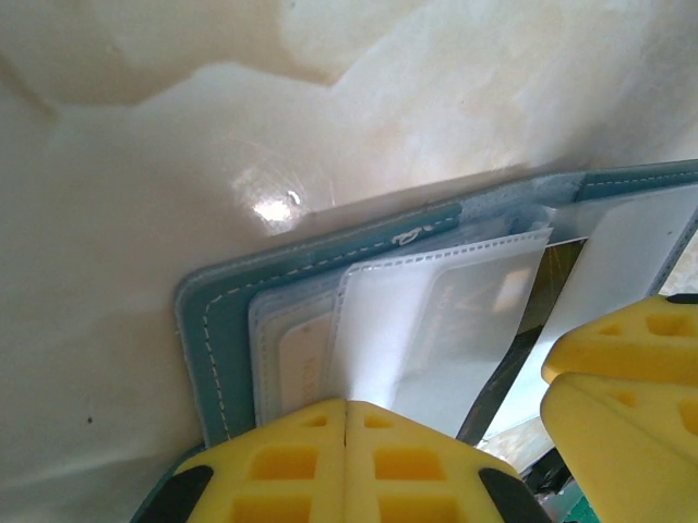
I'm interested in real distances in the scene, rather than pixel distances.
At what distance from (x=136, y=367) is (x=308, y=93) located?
0.049 m

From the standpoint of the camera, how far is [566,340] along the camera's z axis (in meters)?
0.112

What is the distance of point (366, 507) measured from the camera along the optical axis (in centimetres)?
5.5

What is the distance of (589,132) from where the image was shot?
0.108 metres

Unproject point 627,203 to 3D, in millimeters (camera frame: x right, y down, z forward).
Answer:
(74, -16, 110)

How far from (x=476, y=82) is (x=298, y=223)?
0.135ft

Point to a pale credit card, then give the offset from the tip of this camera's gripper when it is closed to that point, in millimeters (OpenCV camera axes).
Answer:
(292, 365), offset (-10, -16, -17)

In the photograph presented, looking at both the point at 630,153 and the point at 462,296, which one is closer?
the point at 462,296

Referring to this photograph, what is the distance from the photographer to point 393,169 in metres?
0.076

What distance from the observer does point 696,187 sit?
12.6cm

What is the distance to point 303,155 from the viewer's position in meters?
0.064

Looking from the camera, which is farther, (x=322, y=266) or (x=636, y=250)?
(x=636, y=250)

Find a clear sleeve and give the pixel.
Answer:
(436,316)

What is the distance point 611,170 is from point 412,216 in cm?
6.2

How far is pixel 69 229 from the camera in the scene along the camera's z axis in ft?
0.166

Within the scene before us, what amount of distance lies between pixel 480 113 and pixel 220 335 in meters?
0.062

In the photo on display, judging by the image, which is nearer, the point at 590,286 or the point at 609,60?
the point at 609,60

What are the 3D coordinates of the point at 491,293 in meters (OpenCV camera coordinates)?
(0.034, 0.007, 0.099)

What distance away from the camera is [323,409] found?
8.4 cm
